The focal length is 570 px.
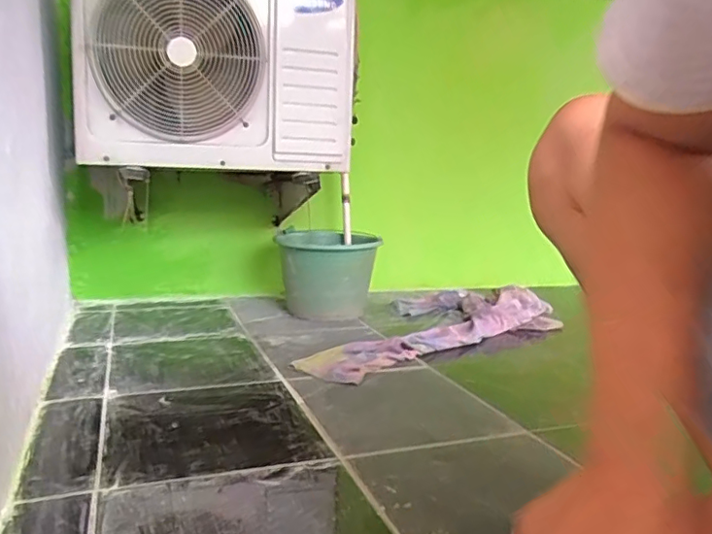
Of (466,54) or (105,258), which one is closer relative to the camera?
(105,258)

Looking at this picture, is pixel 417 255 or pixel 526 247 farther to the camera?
pixel 526 247

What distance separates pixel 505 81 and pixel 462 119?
0.662 ft

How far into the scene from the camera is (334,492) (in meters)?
0.663

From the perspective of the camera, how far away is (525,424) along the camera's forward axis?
88.2 cm

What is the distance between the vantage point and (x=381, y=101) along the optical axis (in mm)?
1623

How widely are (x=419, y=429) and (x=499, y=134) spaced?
135.1cm

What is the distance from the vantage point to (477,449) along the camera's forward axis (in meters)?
0.795

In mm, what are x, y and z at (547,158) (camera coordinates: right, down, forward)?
(185, -105, 565)

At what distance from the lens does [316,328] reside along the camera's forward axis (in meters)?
1.354

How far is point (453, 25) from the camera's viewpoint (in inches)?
68.20

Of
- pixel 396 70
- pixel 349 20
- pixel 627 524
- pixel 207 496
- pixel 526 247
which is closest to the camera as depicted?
pixel 627 524

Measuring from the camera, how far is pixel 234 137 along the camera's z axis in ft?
3.990

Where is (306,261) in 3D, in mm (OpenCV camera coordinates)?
(-119, -13, 1362)

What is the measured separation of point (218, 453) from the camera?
74.1 centimetres

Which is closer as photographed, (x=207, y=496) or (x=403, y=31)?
(x=207, y=496)

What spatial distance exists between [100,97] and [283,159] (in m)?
0.391

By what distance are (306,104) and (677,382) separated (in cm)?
105.3

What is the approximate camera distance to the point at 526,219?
2.041m

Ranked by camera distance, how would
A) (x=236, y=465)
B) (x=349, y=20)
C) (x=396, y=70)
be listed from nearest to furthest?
1. (x=236, y=465)
2. (x=349, y=20)
3. (x=396, y=70)

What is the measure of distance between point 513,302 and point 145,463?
1.014m

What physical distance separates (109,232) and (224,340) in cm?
47.8

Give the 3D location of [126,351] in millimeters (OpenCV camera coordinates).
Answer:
(-464, 172, 1133)
